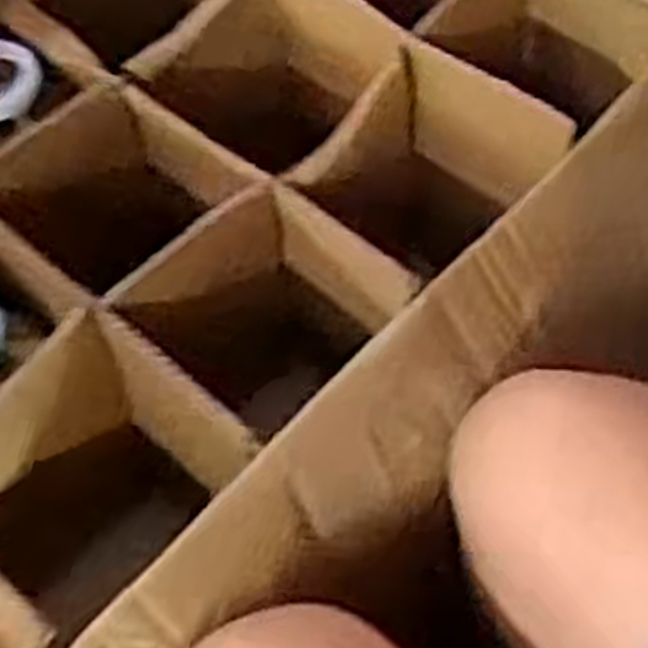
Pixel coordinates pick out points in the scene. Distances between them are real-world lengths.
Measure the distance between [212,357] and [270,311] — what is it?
0.166 ft

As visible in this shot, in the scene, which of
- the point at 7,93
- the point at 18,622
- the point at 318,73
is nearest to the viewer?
the point at 18,622

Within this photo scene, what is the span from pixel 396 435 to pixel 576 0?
30.6 centimetres

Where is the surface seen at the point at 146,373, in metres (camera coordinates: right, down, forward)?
(-0.084, 0.023, 0.623)

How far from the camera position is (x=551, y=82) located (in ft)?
2.642

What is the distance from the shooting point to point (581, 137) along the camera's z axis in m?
0.627

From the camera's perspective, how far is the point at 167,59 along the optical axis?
73.8cm

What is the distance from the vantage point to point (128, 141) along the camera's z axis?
698 mm

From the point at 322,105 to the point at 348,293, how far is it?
20.4cm

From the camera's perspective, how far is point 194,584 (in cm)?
55.2

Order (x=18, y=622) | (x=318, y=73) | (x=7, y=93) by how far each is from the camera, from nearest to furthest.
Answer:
(x=18, y=622), (x=7, y=93), (x=318, y=73)

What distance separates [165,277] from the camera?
631mm

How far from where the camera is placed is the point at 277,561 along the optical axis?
1.911ft

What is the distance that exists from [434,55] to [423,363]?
192mm

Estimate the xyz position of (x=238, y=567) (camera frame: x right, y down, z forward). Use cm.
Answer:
(-3.6, 10.4, 56.5)

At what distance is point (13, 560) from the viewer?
2.680ft

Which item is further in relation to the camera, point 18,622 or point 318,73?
point 318,73

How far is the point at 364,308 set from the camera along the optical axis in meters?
0.685

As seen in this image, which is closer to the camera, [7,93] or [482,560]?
[482,560]

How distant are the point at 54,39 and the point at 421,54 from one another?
0.705 feet

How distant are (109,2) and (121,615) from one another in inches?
18.10

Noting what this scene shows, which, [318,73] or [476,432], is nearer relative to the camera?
[476,432]

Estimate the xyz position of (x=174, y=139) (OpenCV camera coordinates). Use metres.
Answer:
(-0.080, -0.099, 0.690)
